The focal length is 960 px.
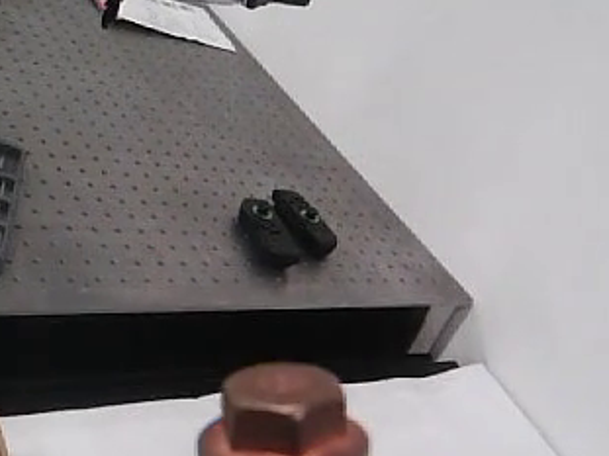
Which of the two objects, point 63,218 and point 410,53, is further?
point 410,53

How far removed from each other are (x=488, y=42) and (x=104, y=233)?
1.592 ft

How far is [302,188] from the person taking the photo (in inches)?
45.66

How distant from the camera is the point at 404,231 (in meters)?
1.18

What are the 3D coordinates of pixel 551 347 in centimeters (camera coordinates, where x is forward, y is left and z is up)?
(102.2, -25.9, -12.6)

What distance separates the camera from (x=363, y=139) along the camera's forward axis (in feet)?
4.18

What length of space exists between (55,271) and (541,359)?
20.46 inches

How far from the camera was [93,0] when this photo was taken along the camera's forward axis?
4.528ft

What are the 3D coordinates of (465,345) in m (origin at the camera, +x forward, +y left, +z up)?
(1.120, -0.186, -0.136)

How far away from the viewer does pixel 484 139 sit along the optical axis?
43.39 inches

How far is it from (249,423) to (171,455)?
2.309 ft

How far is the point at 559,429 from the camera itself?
100.9 centimetres

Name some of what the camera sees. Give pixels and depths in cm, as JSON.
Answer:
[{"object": "copper bolt", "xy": [282, 423], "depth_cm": 10.1}]

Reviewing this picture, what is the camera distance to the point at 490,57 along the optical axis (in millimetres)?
1094

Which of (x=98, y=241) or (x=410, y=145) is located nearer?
(x=98, y=241)

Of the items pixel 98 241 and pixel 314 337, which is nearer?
pixel 98 241

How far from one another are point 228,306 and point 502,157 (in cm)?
37.7

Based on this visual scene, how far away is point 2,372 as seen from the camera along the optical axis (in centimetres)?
78.7
